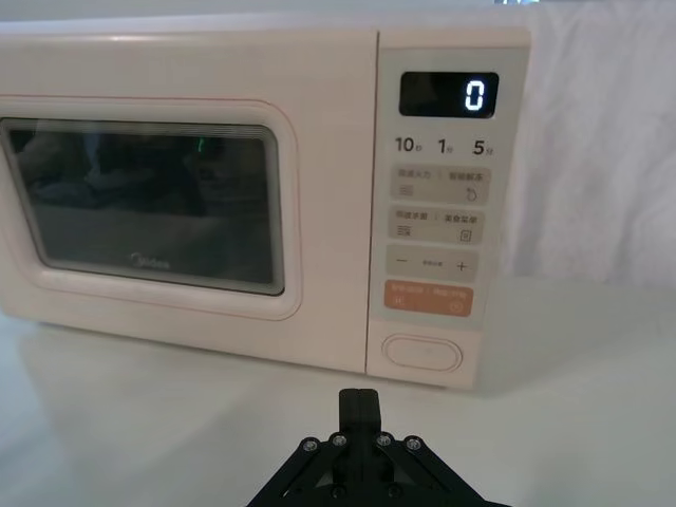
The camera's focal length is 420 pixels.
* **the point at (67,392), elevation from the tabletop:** 0.00 m.
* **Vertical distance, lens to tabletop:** 0.24 m.
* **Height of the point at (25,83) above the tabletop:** 0.22 m.
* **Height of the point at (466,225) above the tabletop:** 0.14 m.
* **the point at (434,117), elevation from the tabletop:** 0.21 m.
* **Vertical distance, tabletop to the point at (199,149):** 0.18 m.
